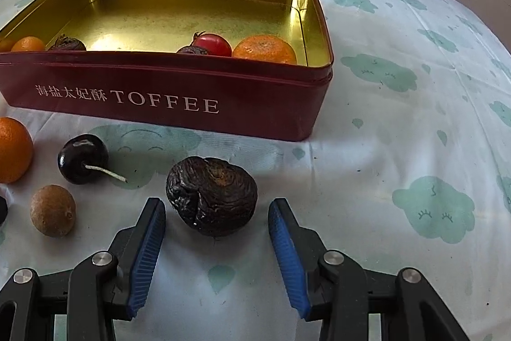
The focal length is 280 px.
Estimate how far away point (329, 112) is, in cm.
16.7
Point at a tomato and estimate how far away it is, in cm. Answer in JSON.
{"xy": [217, 46], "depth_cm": 17.0}
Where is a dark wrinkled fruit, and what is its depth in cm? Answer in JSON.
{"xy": [212, 194], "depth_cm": 10.3}
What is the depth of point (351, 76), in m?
0.190
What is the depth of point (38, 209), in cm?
10.5
